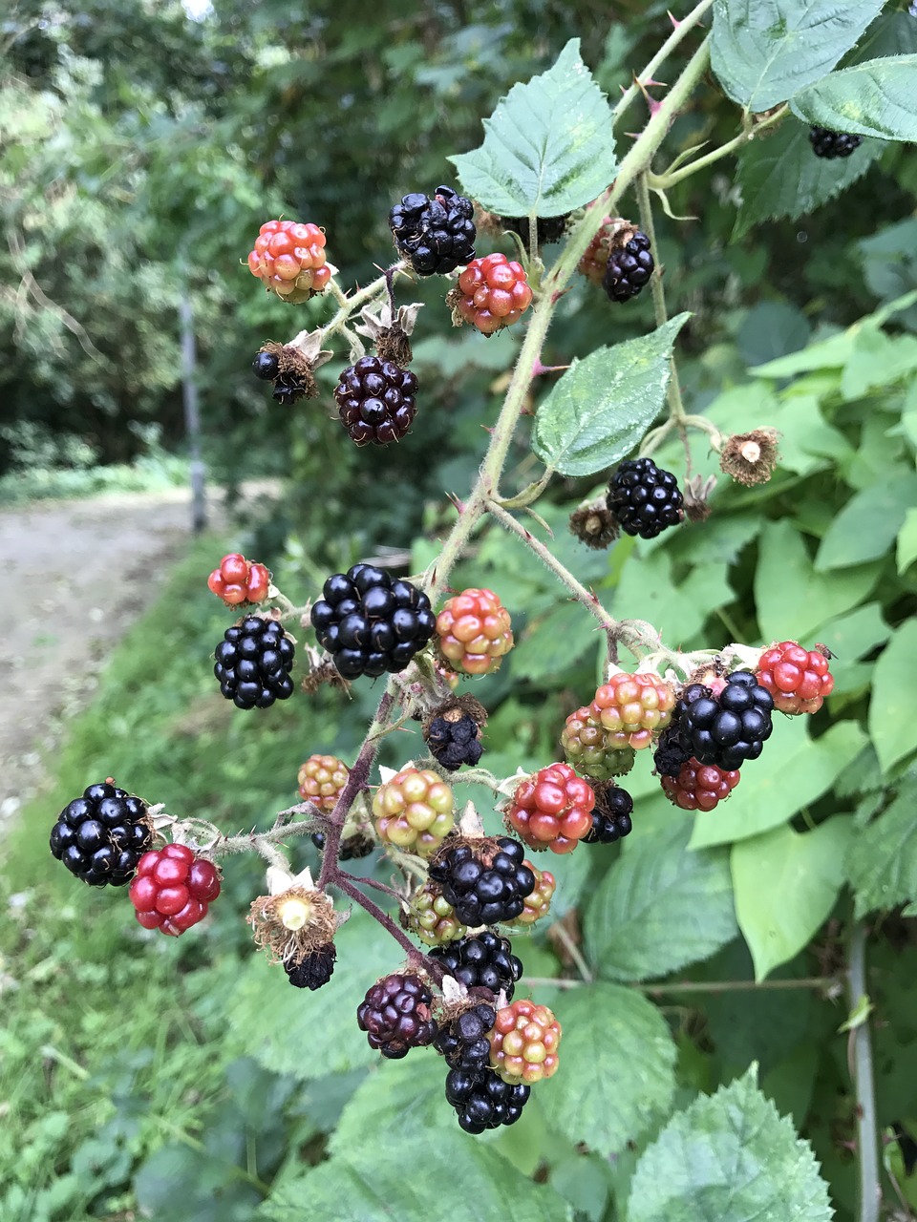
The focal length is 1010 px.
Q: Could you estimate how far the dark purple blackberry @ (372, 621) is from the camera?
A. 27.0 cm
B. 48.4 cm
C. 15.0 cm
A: C
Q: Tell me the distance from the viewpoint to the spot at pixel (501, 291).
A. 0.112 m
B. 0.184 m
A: B
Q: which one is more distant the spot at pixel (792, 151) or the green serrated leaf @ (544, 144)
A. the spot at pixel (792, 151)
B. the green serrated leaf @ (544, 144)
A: A
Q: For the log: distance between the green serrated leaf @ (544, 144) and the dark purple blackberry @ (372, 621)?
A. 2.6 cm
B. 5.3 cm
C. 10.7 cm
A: C
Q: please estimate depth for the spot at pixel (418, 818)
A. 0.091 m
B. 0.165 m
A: B
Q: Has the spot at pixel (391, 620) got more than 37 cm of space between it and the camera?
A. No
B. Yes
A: A
